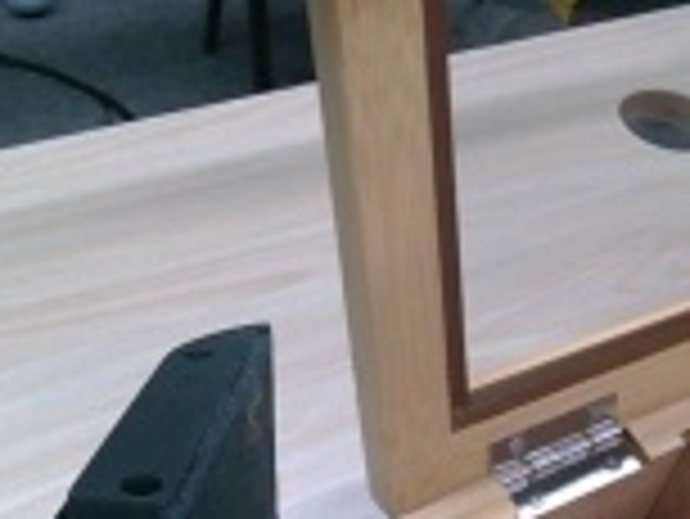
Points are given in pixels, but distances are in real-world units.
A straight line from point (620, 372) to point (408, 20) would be 10.7 centimetres long.
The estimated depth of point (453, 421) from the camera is 22.1 centimetres.
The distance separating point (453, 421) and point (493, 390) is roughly 1.3 centimetres.
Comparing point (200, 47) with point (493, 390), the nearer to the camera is point (493, 390).
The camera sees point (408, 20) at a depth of 18.4 centimetres.
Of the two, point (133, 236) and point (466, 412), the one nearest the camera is point (466, 412).
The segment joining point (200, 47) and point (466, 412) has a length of 146.5 centimetres.
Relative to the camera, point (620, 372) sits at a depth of 24.0 centimetres.
